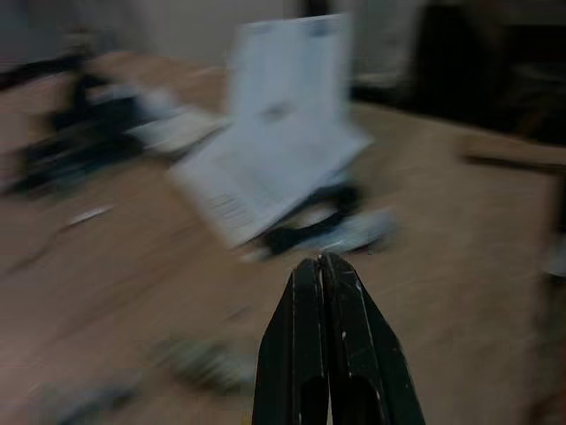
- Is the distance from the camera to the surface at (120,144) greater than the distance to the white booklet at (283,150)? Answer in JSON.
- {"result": true}
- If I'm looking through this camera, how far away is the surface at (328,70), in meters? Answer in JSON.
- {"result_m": 0.332}
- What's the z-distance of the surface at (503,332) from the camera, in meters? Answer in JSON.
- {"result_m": 0.219}
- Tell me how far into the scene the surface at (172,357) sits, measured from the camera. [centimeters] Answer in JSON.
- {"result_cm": 20.0}
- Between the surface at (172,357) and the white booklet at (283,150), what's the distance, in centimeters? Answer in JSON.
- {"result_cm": 17.9}
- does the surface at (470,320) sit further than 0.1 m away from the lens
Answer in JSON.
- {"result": true}
